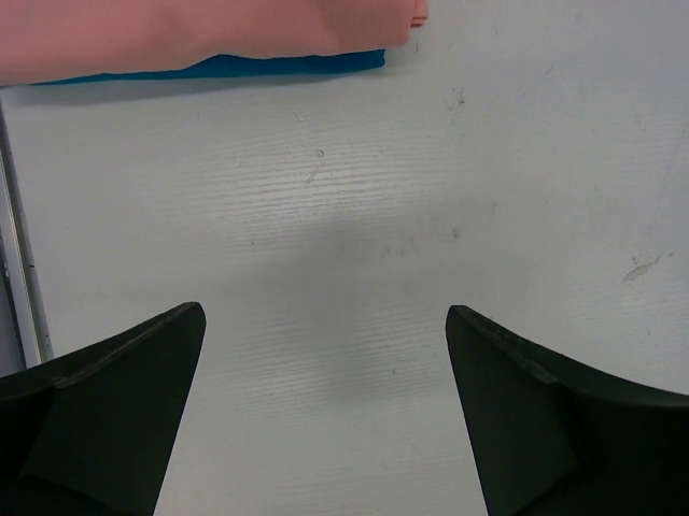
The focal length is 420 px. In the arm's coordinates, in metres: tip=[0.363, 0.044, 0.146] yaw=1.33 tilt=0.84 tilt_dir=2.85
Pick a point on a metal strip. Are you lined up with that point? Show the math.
Metal strip: at (19, 271)
Going straight down, the gripper lands at: (321, 282)
Error right in the picture ≈ -0.200 m
Error up in the picture ≈ 0.006 m
Picture right, in the arm's axes = (cos(yaw), sin(yaw)) = (cos(1.33), sin(1.33)) = (0.238, 0.971)
Picture up, in the arm's axes = (-sin(yaw), cos(yaw)) = (-0.971, 0.238)
Move = error right × picture right + error up × picture up = -0.200 × (0.238, 0.971) + 0.006 × (-0.971, 0.238) = (-0.053, -0.193) m
Goal = tip + move = (0.363, 0.044) + (-0.053, -0.193) = (0.310, -0.149) m
Distance to move = √((-0.053)² + (-0.193)²) = 0.200 m
Lined up (within 0.02 m)? 0.200 ≥ 0.02, so no
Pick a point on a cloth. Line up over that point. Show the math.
Cloth: at (54, 40)
Going straight down, the gripper lands at: (321, 282)
Error right in the picture ≈ -0.131 m
Error up in the picture ≈ 0.124 m
Picture right, in the arm's axes = (cos(yaw), sin(yaw)) = (cos(1.33), sin(1.33)) = (0.238, 0.971)
Picture up, in the arm's axes = (-sin(yaw), cos(yaw)) = (-0.971, 0.238)
Move = error right × picture right + error up × picture up = -0.131 × (0.238, 0.971) + 0.124 × (-0.971, 0.238) = (-0.152, -0.098) m
Goal = tip + move = (0.363, 0.044) + (-0.152, -0.098) = (0.211, -0.054) m
Distance to move = √((-0.152)² + (-0.098)²) = 0.181 m
Lined up already (within 0.02 m)? 0.181 ≥ 0.02, so no
